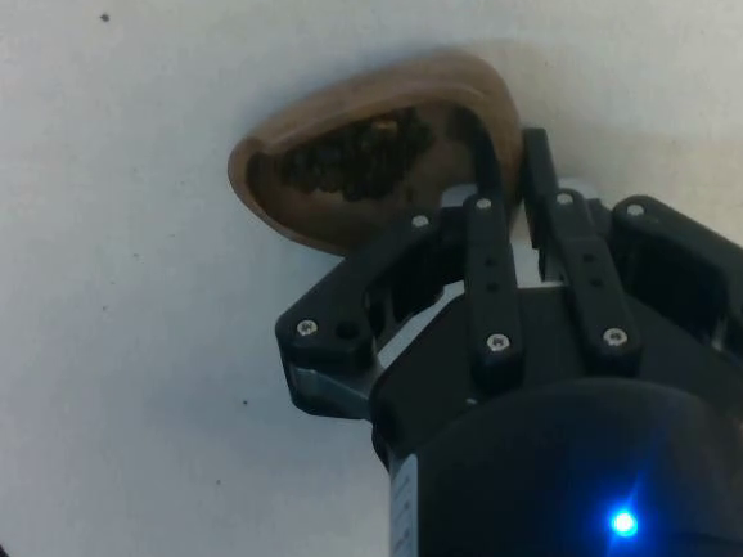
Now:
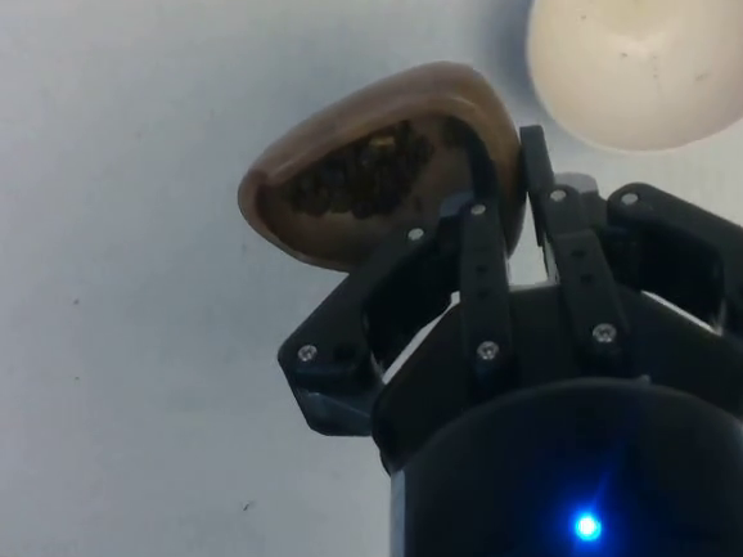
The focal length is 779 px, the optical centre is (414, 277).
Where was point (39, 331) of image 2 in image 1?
[145, 388]
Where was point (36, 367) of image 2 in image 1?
[132, 428]
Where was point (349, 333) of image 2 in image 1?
moved
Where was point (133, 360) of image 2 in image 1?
[259, 441]
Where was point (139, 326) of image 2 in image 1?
[279, 404]
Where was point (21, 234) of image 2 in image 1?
[149, 273]
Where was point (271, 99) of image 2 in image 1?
[567, 153]
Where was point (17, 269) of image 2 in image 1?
[134, 313]
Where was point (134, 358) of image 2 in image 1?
[261, 438]
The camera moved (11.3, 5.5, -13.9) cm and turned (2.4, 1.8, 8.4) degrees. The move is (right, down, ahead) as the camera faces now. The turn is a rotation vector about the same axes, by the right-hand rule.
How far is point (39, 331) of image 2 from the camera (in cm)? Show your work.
Match in image 1: (145, 388)
Lens distortion: small
With the camera's turn undone = (145, 388) rotated by (-2.4, -1.8, -8.4) degrees = (137, 464)
Parallax in y = 464 − 331 = 133 px
Pixels from centre = 464 − 277 = 187 px
Depth = (focal length × move down − pixels from centre × move ahead) / parallax = (779 × 5.5 − 187 × (-13.9)) / 133 = (4284.5 − (-2599.3)) / 133 = 6883.8 / 133 = 51.8 cm
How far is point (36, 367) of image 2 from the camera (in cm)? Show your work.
Match in image 1: (132, 428)
Lens distortion: small
With the camera's turn undone = (132, 428) rotated by (-2.4, -1.8, -8.4) degrees = (129, 506)
Parallax in y = 506 − 367 = 139 px
Pixels from centre = 506 − 277 = 229 px
Depth = (focal length × move down − pixels from centre × move ahead) / parallax = (779 × 5.5 − 229 × (-13.9)) / 139 = (4284.5 − (-3183.1)) / 139 = 7467.6 / 139 = 53.7 cm
